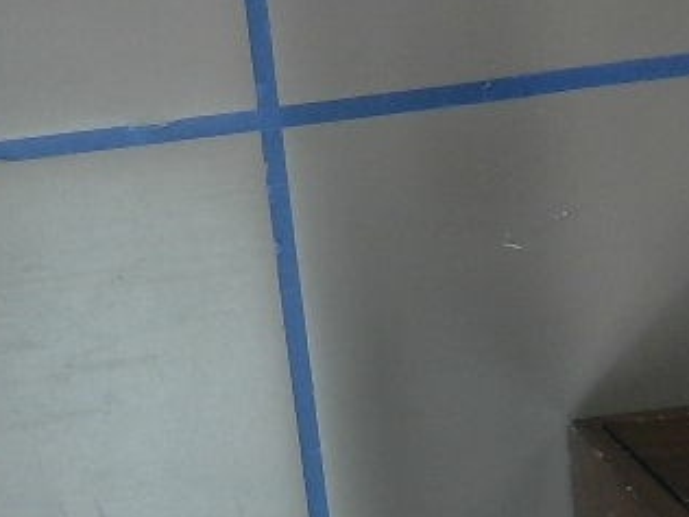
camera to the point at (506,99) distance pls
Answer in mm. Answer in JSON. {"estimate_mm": 468}
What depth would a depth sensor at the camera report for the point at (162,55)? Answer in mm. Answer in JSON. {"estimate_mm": 460}
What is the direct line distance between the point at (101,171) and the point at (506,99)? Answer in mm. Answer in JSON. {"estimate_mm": 190}
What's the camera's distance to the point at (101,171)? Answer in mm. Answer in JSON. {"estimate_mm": 465}
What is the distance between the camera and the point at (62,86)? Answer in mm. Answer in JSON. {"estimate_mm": 460}
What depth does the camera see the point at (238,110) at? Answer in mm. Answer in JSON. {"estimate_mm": 464}
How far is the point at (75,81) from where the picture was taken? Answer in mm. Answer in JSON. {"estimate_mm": 460}
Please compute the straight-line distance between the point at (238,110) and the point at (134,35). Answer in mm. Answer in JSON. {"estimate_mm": 58}
